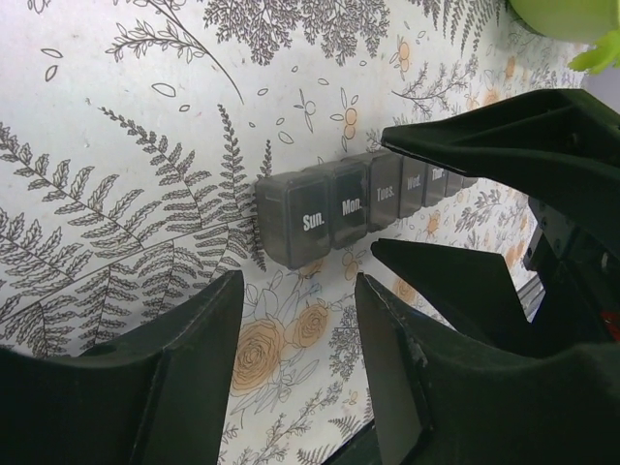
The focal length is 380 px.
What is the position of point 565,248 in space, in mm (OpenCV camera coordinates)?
(116, 5, 165)

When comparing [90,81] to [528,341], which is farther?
[528,341]

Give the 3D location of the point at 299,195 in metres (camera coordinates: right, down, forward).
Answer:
(-0.001, -0.017, 0.157)

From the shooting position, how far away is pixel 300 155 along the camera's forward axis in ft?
0.603

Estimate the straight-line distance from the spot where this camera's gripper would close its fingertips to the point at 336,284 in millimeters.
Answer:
82

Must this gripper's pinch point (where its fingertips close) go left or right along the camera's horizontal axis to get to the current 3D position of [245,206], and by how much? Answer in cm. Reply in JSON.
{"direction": "left", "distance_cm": 2.4}

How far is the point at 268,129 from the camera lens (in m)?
0.167

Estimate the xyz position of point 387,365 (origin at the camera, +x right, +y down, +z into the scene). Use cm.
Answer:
(2.1, 3.1, 9.2)

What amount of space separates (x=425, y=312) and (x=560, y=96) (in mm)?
209

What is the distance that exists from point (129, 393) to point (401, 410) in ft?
0.176

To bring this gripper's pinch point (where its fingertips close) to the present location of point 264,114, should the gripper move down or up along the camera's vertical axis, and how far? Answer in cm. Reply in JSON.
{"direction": "up", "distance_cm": 7.0}

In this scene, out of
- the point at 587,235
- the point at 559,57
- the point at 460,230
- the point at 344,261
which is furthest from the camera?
the point at 559,57

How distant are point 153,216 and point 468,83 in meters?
0.263

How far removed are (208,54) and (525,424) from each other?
0.474 ft

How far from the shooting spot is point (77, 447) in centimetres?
4.8

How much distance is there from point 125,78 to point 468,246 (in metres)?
0.336

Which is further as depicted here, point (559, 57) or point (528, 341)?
point (559, 57)

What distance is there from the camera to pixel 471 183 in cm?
28.3

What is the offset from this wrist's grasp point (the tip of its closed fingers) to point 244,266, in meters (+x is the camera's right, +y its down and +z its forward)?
(-0.025, -0.004, 0.025)

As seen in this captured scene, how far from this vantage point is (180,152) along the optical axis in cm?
14.1

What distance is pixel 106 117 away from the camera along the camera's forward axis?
0.120m

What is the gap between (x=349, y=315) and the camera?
9.66 inches

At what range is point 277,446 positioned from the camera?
0.731 ft

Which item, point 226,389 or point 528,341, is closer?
point 226,389

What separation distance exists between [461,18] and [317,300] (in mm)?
220

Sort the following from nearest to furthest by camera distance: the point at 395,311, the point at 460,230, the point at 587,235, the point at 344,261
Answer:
the point at 395,311 → the point at 587,235 → the point at 344,261 → the point at 460,230

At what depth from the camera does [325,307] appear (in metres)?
0.226
